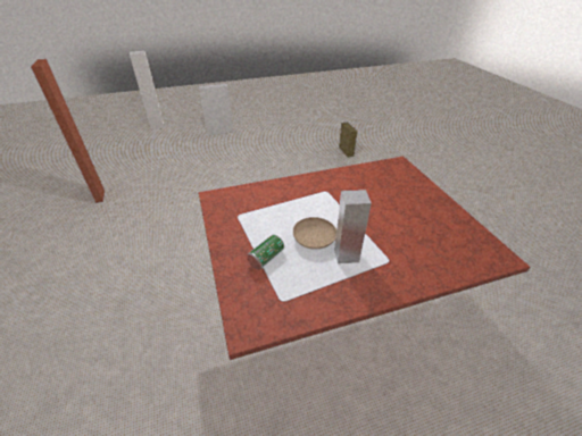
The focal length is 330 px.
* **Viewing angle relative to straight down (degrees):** 50
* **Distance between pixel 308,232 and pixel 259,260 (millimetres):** 252
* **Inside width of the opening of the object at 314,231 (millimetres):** 152
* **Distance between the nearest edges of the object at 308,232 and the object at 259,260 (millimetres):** 44
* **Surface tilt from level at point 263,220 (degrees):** 0
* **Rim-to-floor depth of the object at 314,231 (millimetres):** 39
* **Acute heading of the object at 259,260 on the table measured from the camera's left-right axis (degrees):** 50
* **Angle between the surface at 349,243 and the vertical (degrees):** 0
